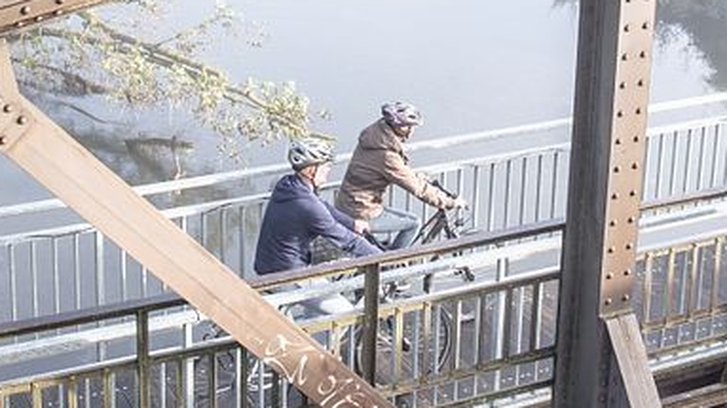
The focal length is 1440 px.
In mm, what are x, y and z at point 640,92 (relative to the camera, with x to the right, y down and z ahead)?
(1229, -496, 6308)

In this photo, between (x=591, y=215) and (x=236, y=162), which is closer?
(x=591, y=215)

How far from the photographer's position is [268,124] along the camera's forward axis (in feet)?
66.1

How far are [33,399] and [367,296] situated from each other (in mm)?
1519

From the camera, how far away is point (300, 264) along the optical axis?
8372 mm

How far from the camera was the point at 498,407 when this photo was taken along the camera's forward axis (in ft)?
24.3

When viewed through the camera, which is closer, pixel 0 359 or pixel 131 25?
pixel 0 359

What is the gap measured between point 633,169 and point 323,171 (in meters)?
2.63

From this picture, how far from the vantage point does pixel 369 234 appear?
9686 millimetres

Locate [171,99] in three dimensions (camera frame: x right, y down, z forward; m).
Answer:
(-2.77, -1.51, 20.85)

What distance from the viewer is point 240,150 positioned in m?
21.0

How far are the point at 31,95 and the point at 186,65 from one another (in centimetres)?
274

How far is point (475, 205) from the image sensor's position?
1078 centimetres

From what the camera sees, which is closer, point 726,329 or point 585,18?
point 585,18

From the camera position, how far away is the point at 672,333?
28.5 feet

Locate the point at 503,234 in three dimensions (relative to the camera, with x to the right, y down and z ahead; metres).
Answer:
(0.67, 0.14, 6.83)

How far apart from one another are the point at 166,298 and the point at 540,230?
181 centimetres

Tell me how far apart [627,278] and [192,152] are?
15.6 metres

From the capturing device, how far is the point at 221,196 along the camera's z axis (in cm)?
2056

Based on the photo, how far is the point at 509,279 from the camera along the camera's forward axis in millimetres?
7102

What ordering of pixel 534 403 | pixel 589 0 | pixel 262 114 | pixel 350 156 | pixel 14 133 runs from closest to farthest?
pixel 14 133 < pixel 589 0 < pixel 534 403 < pixel 350 156 < pixel 262 114

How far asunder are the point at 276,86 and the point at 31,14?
16.7 m

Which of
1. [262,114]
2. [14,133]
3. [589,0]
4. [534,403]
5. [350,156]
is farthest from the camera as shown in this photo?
[262,114]
